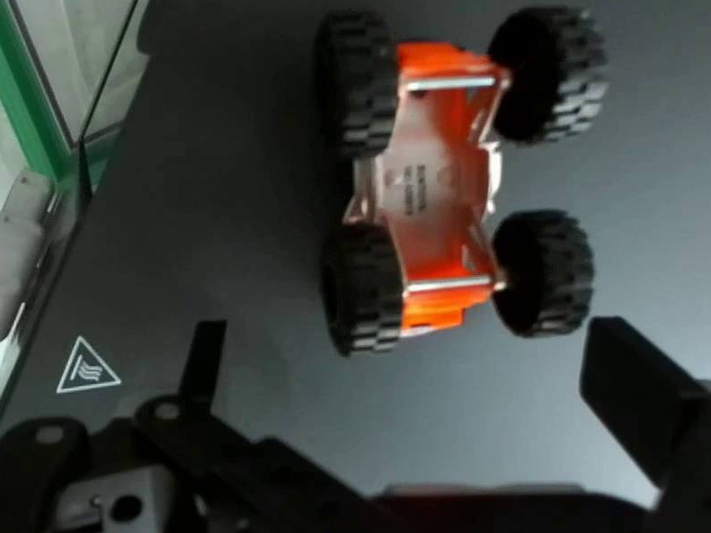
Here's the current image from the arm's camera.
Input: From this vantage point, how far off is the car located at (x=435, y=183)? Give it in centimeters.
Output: About 15 cm
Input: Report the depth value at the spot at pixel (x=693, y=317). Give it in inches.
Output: About 8 in
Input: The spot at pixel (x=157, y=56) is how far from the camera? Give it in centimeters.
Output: About 15 cm
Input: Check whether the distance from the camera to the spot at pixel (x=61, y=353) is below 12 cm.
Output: No
